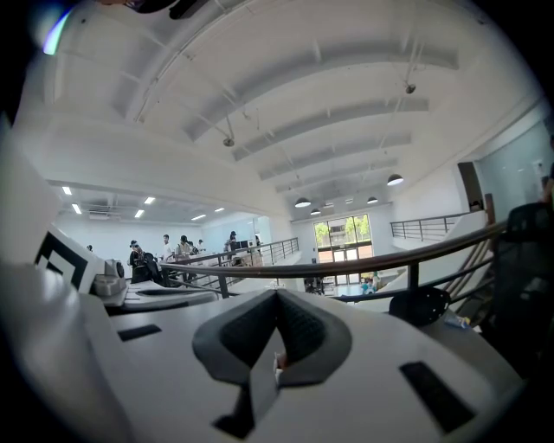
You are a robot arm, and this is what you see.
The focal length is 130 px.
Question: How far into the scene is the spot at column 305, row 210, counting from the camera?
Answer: 21.9 feet

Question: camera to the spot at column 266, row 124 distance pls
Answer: 8.7 feet

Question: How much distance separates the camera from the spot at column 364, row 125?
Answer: 8.8 feet

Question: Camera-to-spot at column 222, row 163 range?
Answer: 10.5 feet

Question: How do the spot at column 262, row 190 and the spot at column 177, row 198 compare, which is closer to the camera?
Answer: The spot at column 177, row 198

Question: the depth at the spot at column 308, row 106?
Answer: 7.5 feet

